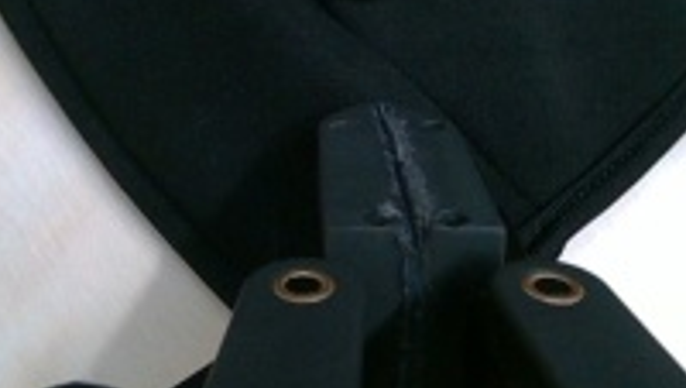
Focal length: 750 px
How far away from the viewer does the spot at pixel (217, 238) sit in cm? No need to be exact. 9 cm.
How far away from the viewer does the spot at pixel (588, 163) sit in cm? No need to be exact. 11 cm.
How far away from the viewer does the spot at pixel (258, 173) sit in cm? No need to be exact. 10 cm.
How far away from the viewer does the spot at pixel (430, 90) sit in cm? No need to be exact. 11 cm.
